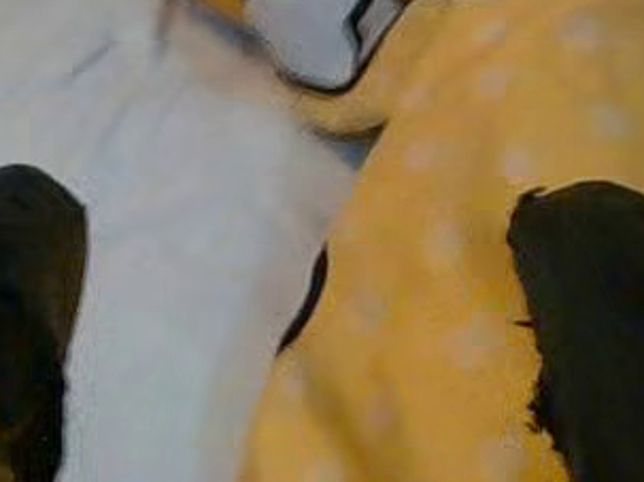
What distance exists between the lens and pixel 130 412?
0.273 m

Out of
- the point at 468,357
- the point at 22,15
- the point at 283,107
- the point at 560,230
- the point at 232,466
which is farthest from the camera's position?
the point at 22,15

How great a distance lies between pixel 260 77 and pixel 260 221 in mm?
94

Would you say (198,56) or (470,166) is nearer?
(470,166)

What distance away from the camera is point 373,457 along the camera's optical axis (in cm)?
20.7

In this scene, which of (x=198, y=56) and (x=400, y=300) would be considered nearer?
(x=400, y=300)

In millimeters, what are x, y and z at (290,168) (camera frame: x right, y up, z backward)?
(-13, 29, -339)

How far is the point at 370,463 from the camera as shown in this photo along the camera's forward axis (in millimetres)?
207

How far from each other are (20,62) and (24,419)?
386 millimetres

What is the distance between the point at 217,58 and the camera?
403 millimetres

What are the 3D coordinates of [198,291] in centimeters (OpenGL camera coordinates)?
(-4.3, -1.7, -30.1)

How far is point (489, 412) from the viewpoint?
19.2 cm

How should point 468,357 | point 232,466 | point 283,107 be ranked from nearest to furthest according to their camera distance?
point 468,357 < point 232,466 < point 283,107

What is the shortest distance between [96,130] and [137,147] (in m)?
0.026

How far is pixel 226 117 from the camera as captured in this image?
1.208 ft

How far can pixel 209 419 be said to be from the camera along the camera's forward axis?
0.268 m

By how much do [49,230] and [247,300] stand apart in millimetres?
206

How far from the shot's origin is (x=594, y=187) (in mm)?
102

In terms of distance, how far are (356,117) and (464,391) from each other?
146mm

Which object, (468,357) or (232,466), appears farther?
(232,466)

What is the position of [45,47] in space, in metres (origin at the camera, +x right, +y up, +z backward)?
(-0.143, 0.100, -0.428)

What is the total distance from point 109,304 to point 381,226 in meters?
0.117

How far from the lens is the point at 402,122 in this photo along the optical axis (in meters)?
0.247
